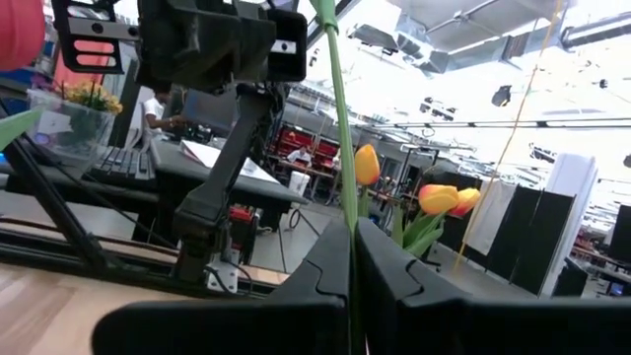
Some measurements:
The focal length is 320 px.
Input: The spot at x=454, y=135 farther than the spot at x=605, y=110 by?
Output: 1.19 m
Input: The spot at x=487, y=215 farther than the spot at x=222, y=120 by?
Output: 4.64 m
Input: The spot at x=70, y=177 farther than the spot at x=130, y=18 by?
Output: 0.48 m
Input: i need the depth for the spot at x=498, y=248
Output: 5.50 m
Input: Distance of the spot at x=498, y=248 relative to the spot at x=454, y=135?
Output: 2.10 m
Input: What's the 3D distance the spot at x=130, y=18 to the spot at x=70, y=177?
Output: 0.65 m
